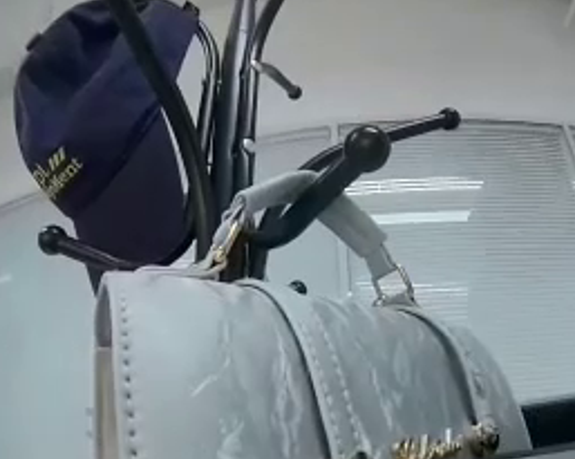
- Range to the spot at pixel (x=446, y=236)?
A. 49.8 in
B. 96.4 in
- A. 49.8 in
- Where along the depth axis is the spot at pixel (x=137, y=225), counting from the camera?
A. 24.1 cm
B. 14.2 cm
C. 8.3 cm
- A. 24.1 cm
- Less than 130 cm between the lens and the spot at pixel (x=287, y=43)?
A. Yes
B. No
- B. No
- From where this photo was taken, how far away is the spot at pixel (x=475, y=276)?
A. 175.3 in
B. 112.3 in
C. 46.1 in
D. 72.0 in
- C. 46.1 in
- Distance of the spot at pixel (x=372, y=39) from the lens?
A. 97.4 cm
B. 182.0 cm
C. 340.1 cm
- B. 182.0 cm
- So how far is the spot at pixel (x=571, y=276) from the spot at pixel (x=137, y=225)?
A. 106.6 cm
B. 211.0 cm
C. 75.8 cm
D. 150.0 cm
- D. 150.0 cm
